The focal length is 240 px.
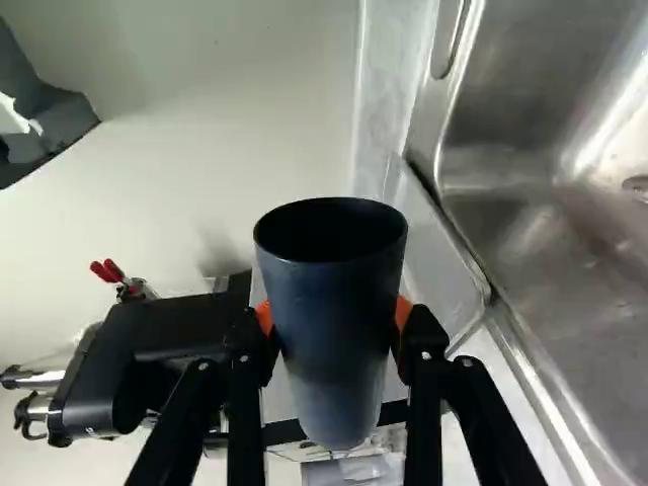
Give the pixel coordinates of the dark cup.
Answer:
[329,323]

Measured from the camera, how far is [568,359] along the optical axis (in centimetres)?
20.1

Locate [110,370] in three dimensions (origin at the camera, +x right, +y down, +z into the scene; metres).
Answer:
(-0.396, 0.210, 0.421)

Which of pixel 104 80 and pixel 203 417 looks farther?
pixel 104 80

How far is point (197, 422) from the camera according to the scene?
0.105m

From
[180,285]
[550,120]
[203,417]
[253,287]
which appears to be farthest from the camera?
[180,285]

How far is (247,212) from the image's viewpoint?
0.562 m

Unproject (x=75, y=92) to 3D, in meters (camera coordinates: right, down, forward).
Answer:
(-0.399, -0.247, 0.357)

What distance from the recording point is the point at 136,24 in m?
0.319

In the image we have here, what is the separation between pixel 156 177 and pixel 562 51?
0.654m

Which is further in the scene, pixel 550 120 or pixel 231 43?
pixel 231 43

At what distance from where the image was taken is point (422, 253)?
415 mm

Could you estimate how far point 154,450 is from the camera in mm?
84

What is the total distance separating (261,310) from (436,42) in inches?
15.13

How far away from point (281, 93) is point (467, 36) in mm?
273

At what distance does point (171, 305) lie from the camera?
51.3 centimetres

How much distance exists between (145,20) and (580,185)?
0.639m

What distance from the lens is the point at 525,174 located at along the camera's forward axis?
0.343 m
